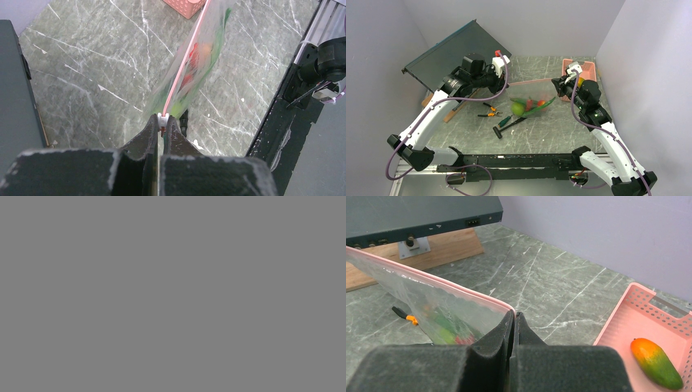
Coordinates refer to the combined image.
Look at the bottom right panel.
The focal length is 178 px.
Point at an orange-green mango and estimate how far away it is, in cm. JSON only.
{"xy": [657, 362], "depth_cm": 38.5}
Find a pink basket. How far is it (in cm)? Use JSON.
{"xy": [631, 318], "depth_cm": 50.1}
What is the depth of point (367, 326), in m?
0.467
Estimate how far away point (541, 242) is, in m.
0.672
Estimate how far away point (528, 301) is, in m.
0.526
